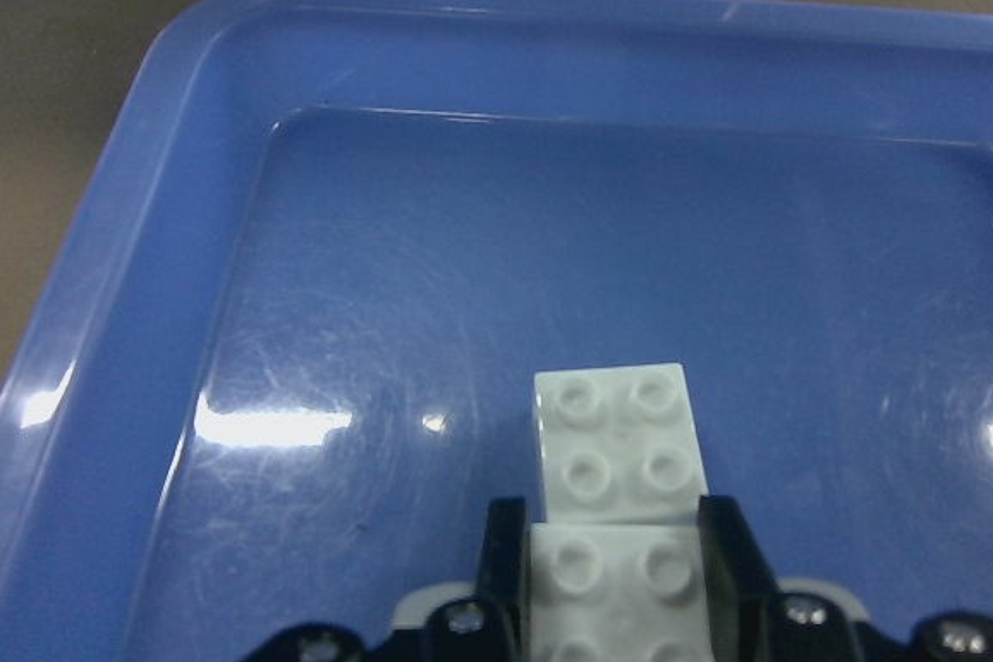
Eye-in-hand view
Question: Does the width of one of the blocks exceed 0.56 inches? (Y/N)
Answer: Y

